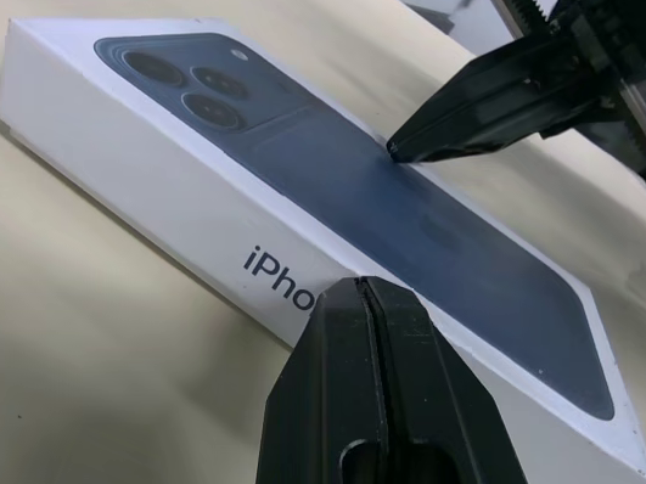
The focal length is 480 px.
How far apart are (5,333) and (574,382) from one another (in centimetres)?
13.0

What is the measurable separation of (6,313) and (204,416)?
0.149 ft

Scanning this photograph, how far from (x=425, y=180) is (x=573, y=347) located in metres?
0.076

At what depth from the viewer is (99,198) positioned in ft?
0.387

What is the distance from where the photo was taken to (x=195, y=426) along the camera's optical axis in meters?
0.097

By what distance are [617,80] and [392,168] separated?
0.077 meters

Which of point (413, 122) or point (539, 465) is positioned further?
point (413, 122)

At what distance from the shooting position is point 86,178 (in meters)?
0.117

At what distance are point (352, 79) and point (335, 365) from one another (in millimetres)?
262

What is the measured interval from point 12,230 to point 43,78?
0.036 metres

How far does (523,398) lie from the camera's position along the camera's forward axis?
0.103 meters

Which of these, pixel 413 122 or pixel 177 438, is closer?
pixel 177 438

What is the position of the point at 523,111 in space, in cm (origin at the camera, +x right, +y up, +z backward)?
(6.9, 4.5, -16.4)

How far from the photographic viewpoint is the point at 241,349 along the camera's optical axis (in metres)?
0.112

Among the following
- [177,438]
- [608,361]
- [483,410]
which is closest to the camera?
[483,410]

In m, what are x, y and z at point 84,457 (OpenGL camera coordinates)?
(-0.043, -0.039, -0.084)

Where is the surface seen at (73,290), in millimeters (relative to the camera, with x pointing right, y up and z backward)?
(-55, -11, -104)

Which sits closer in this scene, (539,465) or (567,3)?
(539,465)

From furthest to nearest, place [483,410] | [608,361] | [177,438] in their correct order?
1. [608,361]
2. [177,438]
3. [483,410]

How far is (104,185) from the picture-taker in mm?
117

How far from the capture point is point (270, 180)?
0.114 metres

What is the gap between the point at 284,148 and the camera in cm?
13.3

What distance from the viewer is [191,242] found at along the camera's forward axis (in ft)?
0.374
